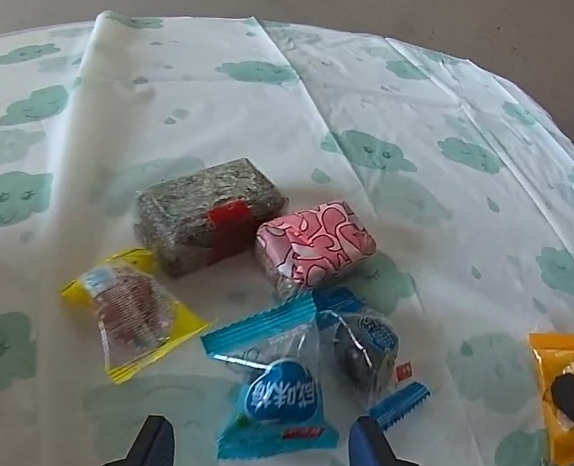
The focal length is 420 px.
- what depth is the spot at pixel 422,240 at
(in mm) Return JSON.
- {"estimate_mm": 230}
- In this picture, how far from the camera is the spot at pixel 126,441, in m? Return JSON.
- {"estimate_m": 0.124}
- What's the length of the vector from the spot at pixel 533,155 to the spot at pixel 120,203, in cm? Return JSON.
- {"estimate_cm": 38.5}
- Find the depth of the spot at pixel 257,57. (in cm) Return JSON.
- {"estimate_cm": 34.8}
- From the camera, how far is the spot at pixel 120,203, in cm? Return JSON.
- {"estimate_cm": 19.9}
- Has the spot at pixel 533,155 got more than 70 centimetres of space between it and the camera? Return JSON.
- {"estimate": false}
